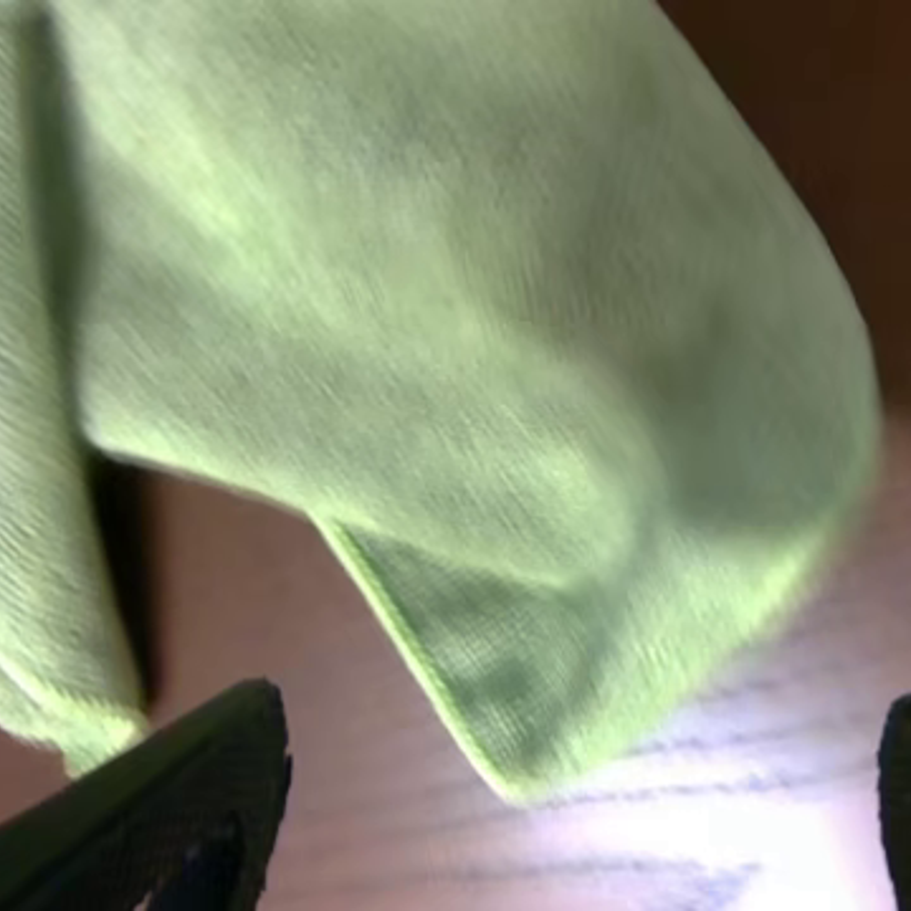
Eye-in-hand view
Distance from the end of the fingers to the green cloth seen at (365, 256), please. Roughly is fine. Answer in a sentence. The gap between the jaw tips and the green cloth is about 10 cm.
